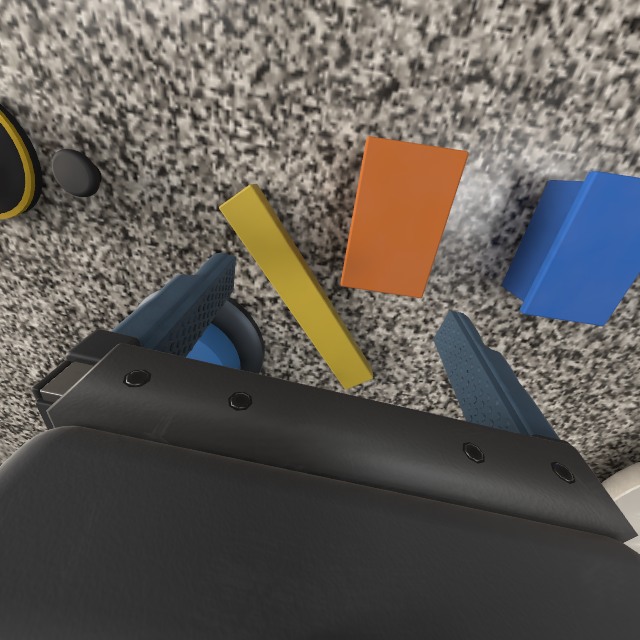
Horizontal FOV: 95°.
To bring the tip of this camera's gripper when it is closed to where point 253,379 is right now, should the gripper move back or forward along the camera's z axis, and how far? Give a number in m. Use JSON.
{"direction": "back", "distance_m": 0.088}

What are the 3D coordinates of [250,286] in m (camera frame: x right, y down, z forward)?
(-0.076, -0.037, 0.319)

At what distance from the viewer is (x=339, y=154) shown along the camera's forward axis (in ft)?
0.841

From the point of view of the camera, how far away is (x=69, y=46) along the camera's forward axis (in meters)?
0.235

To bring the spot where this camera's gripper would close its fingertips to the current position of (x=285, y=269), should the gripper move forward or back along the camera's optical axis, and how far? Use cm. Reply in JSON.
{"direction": "forward", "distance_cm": 13.3}

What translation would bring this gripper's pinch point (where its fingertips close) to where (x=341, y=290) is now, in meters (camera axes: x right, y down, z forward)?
(0.013, -0.021, 0.162)

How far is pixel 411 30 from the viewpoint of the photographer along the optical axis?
8.53 inches

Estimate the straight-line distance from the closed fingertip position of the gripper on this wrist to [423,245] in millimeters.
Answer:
117

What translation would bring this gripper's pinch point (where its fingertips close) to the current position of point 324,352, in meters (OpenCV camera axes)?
(-0.006, 0.047, 0.174)

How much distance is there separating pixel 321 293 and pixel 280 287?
0.139 ft

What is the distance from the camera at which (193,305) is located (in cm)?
10.4

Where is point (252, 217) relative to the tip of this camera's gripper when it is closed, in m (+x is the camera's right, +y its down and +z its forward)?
(-0.072, -0.083, 0.113)

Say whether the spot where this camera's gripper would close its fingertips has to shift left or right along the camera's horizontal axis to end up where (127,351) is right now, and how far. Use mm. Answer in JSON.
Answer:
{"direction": "left", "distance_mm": 52}

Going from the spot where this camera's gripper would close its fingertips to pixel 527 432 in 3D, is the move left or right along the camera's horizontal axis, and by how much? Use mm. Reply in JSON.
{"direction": "right", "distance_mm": 53}

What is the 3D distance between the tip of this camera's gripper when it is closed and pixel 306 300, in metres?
0.149

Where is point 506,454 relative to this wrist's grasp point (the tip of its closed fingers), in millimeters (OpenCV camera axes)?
(30, 40, -88)

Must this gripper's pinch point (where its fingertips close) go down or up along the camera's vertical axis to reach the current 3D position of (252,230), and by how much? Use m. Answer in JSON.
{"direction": "up", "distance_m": 0.073}

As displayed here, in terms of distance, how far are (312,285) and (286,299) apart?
1.24 inches

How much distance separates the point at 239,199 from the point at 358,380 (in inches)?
8.99

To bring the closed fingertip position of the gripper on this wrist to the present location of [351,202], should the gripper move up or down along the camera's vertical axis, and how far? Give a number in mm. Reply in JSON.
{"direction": "up", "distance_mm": 100}
